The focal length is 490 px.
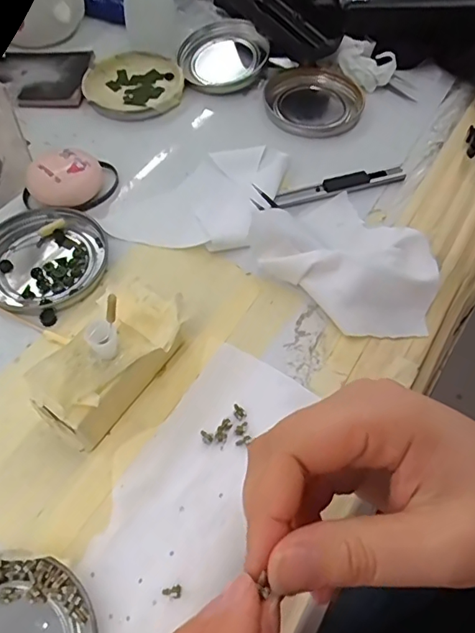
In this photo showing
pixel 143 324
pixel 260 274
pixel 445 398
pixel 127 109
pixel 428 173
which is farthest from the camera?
pixel 445 398

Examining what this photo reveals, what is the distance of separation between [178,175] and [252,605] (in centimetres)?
29.1

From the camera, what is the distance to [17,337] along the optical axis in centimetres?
28.3

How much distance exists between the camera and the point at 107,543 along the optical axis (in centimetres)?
22.5

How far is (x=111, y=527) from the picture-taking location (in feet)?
0.752

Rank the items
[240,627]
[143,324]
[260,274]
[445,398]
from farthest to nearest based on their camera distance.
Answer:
[445,398] → [260,274] → [143,324] → [240,627]

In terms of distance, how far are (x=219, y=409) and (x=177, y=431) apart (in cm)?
2.5

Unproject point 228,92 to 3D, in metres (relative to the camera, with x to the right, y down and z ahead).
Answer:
(-0.007, -0.186, 0.409)

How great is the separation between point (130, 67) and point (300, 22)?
152 mm

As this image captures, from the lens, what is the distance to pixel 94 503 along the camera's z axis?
9.24 inches

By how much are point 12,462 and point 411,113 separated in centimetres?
37.3

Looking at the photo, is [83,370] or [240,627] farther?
[83,370]

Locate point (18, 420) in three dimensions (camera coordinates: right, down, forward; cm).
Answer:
(-11.4, 5.4, 25.6)

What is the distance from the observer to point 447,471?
0.160m

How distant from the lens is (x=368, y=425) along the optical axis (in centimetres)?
16.0

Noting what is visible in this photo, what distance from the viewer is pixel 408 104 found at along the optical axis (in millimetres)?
399

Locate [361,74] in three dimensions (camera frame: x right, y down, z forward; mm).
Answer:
(102, -199, 406)

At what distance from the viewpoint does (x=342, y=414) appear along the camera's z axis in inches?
6.42

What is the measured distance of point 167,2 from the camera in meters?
0.410

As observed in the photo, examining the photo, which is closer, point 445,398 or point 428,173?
point 428,173

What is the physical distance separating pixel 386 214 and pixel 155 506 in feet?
0.779

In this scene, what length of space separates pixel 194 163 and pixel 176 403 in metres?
0.187

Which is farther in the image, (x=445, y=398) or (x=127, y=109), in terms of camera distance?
(x=445, y=398)
